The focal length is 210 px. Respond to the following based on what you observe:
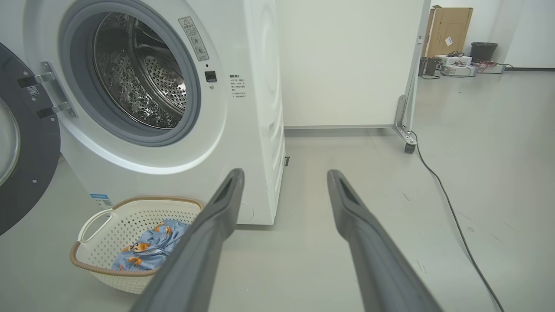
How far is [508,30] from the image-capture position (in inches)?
80.69

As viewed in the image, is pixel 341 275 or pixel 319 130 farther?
pixel 319 130

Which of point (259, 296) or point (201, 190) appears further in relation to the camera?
point (201, 190)

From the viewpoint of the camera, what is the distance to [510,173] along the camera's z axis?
2.686 feet

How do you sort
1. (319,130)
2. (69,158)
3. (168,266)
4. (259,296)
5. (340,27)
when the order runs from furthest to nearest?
(319,130) > (340,27) > (69,158) > (259,296) > (168,266)

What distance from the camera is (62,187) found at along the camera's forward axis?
96.9 cm

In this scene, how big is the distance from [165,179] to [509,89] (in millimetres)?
2759

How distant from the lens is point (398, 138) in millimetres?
1133

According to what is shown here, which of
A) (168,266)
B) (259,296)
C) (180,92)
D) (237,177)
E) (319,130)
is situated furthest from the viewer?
(319,130)

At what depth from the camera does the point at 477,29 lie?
7.628 feet

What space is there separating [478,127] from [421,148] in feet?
1.625

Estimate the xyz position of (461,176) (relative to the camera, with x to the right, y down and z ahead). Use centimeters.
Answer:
(74.3, 2.0, 83.1)

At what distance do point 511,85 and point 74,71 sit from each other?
303.8 centimetres

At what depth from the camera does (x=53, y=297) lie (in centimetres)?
53.1

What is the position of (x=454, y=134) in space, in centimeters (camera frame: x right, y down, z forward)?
(96.5, -19.9, 112.5)

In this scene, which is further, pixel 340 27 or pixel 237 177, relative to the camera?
pixel 340 27

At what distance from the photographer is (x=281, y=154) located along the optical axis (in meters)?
0.849

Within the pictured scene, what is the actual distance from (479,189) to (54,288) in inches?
55.38

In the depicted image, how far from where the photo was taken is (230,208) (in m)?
0.087

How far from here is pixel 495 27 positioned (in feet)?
7.267

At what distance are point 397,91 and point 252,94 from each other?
866 mm

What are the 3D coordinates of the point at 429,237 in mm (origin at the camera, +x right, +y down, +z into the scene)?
(447, 193, 611)

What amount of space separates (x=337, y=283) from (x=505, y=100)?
203.7cm
